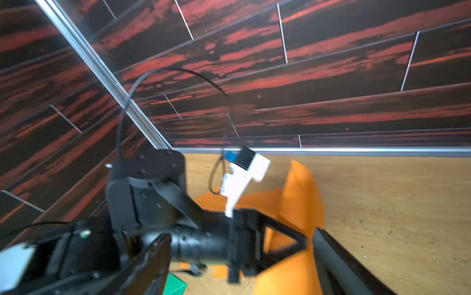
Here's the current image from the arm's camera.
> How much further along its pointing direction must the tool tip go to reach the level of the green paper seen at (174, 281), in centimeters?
Approx. 15.4 centimeters
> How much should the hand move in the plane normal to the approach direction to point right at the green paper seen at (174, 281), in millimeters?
Left 156 millimeters, down 357 millimeters
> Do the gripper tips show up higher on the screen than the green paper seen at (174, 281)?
Yes
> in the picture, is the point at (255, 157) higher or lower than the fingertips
Higher
